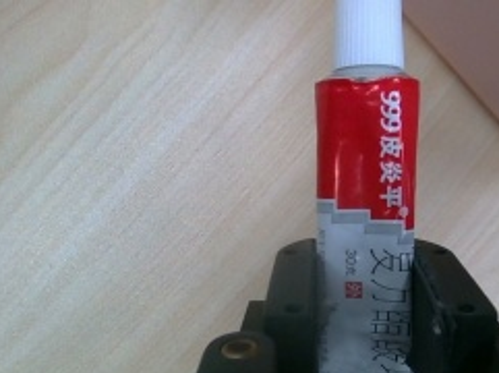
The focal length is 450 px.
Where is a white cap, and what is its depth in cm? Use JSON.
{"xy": [365, 44], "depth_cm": 9.2}
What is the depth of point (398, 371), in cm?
9.6
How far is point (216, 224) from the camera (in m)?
0.159
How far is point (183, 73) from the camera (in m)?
0.155
